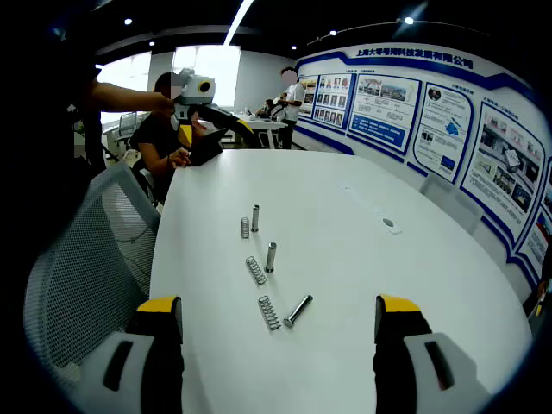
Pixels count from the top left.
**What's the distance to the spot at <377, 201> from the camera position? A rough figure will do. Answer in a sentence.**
The spot at <377, 201> has a depth from the camera of 60 centimetres.

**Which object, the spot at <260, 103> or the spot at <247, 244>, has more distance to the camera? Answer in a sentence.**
Comparing the spot at <260, 103> with the spot at <247, 244>, the object at greater depth is the spot at <260, 103>.

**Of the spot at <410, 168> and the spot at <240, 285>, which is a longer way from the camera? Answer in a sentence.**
Of the two, the spot at <410, 168> and the spot at <240, 285>, the farther is the spot at <410, 168>.

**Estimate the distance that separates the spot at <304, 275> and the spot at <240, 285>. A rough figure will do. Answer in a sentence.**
The straight-line distance between the spot at <304, 275> and the spot at <240, 285> is 11 centimetres.

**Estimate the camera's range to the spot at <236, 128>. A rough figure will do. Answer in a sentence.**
The range from the camera to the spot at <236, 128> is 34 centimetres.

